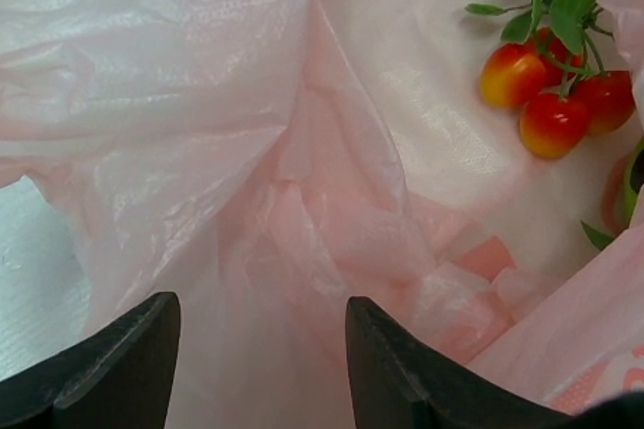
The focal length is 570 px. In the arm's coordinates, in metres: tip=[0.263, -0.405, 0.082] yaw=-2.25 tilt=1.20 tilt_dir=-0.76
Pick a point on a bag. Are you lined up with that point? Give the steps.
Bag: at (191, 2)
Spot straight below the gripper: (249, 319)
Error right in the image ~ -0.024 m
Error up in the image ~ 0.069 m
Image right, in the arm's axes = (cos(yaw), sin(yaw)) = (cos(-2.25), sin(-2.25)) = (-0.628, -0.778)
Image up, in the arm's axes = (-sin(yaw), cos(yaw)) = (0.778, -0.628)
Move = error right * image right + error up * image up = -0.024 * (-0.628, -0.778) + 0.069 * (0.778, -0.628) = (0.069, -0.025) m
Target = tip + move = (0.263, -0.405) + (0.069, -0.025) = (0.332, -0.430) m
Distance to move = sqrt(0.069**2 + (-0.025)**2) = 0.073 m
Lined up (within 0.02 m)? 0.073 >= 0.02, so no
